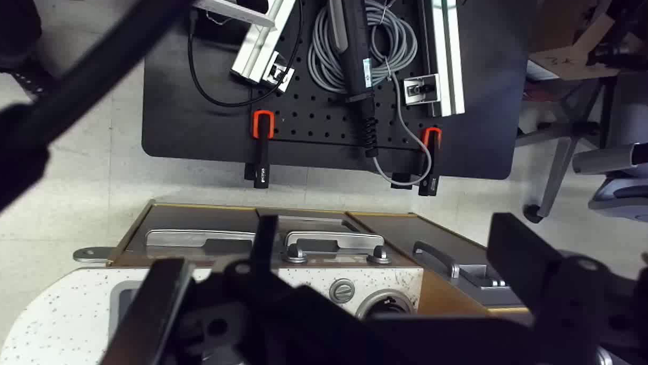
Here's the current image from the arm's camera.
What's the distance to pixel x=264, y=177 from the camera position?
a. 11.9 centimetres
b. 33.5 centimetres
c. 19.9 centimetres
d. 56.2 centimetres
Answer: d
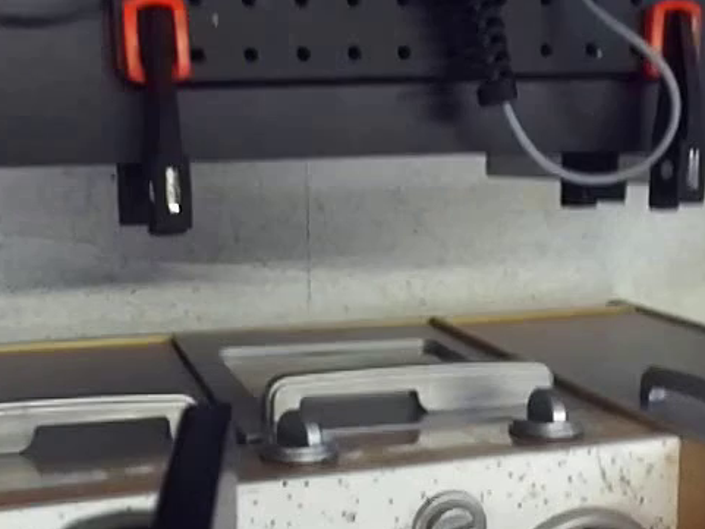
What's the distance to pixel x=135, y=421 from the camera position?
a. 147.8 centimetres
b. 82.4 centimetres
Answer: b
